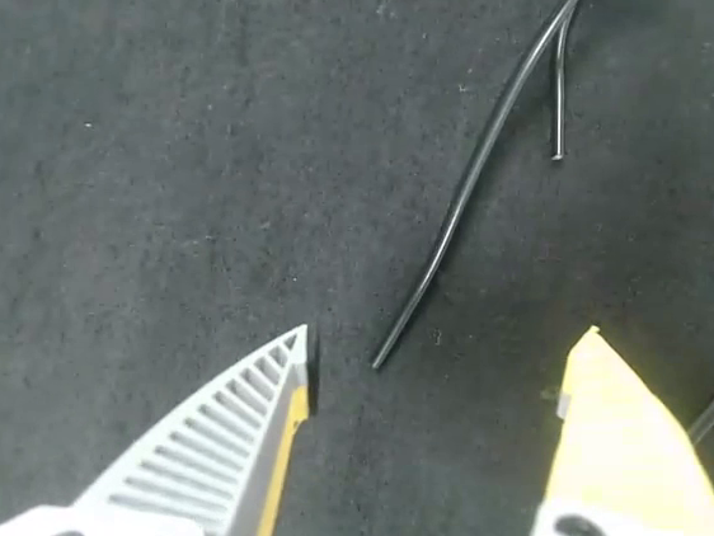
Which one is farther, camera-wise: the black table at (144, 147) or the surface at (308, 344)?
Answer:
The black table at (144, 147)
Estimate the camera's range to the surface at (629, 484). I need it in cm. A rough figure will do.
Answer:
8 centimeters
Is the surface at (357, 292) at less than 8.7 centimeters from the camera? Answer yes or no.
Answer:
No
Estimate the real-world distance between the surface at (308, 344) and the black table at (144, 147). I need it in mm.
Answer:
88 millimeters
